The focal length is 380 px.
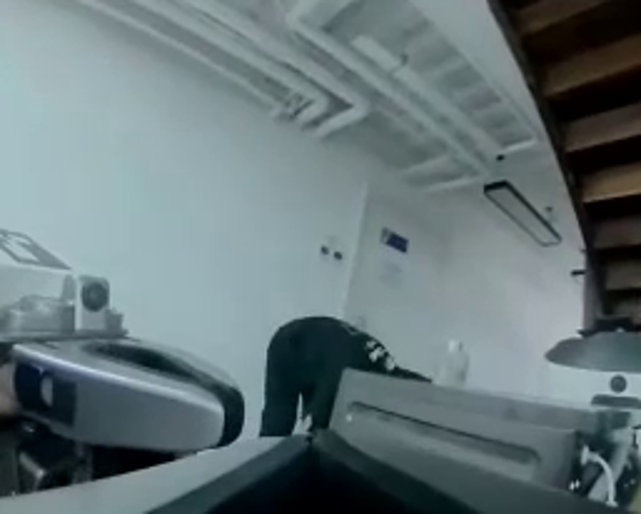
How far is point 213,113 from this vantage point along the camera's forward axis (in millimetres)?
2183

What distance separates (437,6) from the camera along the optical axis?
1590 millimetres

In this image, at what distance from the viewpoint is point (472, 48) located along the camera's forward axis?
179.1 cm

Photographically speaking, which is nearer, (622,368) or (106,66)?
(622,368)

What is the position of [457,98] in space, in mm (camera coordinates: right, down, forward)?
(912, -1045, 2305)

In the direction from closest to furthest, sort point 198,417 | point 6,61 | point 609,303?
point 198,417 → point 6,61 → point 609,303

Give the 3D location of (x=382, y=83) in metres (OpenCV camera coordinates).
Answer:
(0.371, -1.022, 2.086)

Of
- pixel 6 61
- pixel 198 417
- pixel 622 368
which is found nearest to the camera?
pixel 198 417

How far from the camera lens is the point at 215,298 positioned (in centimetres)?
214.0

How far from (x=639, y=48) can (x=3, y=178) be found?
9.748 ft

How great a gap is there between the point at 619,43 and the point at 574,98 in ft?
1.05

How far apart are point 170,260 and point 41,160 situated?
34.57 inches

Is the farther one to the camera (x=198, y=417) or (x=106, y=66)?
(x=106, y=66)

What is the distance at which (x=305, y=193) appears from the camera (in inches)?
99.88

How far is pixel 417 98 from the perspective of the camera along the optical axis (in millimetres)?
2251

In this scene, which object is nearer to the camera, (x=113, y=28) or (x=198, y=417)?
(x=198, y=417)

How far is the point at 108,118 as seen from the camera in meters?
1.83

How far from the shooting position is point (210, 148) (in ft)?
7.11

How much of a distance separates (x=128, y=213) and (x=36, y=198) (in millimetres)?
489

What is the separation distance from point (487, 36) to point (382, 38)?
585 millimetres

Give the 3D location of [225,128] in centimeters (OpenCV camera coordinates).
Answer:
(-58.9, -80.1, 222.9)

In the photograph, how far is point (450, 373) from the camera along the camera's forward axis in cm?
71.5

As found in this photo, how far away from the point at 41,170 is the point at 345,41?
1833 mm
